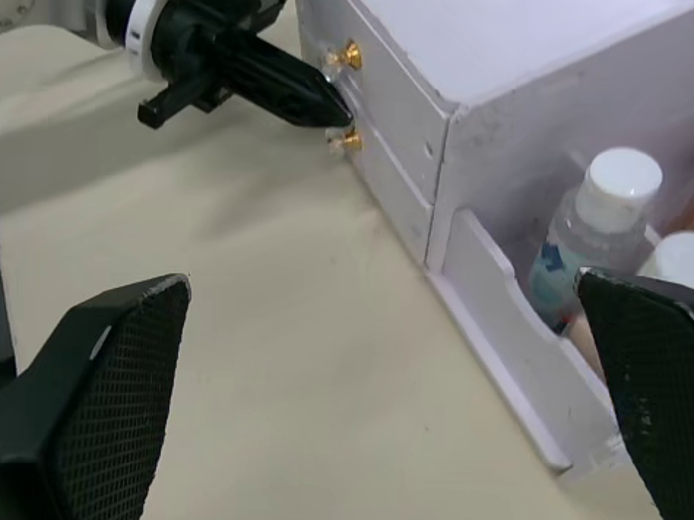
**Question:** The point at 73,281 is further than the point at 687,355 by how much? Measure in cm.
**Answer:** 23 centimetres

**Question:** Can you tell how far the point at 328,85 is from the camera? Measure in cm.
**Answer:** 29 centimetres

**Question:** how far is it the point at 572,342 to the point at 674,333
Measure in cm.
**Answer:** 15 centimetres

**Question:** Give me the range from the camera to the point at 572,342. Measure in cm.
**Answer:** 22 centimetres

**Question:** What's nearer the camera in this picture, the point at 687,249 or the point at 348,237?
**Answer:** the point at 687,249

